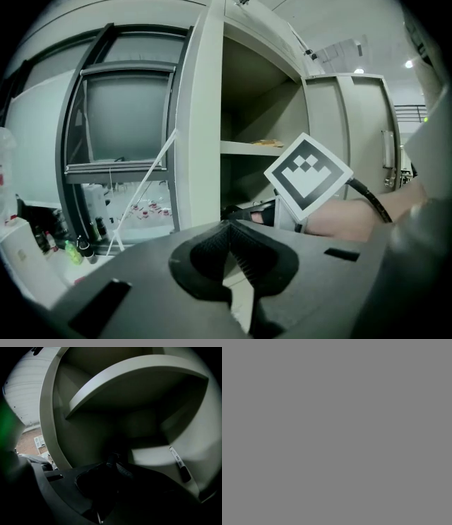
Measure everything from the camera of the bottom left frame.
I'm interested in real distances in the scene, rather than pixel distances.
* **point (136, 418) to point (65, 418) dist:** 14.7 in.
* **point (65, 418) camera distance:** 4.1 in.
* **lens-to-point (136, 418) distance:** 13.1 in.
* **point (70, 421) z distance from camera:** 4.6 in.
